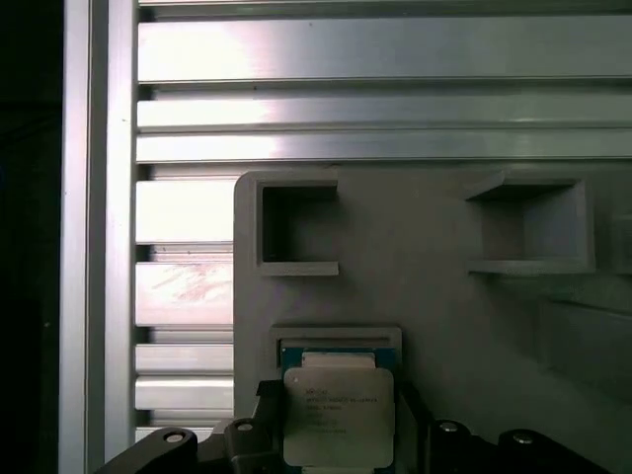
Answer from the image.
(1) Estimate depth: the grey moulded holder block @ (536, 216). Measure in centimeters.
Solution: About 17 centimeters.
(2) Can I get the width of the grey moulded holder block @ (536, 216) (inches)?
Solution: Looks like 2 inches.
